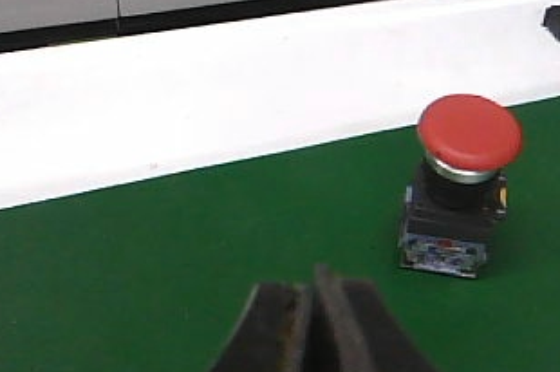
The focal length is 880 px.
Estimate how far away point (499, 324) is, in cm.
35.3
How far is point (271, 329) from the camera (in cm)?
10.0
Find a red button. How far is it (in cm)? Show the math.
Pixel: (468, 132)
Opposite edges: (418, 132), (521, 132)
Size in pixels = 521 - 418 = 103 px
Real size: about 3.7 cm
Distance from the camera = focal length * real size / size in pixels = 880 * 3.7 / 103 = 31.6 cm
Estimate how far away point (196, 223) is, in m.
0.381
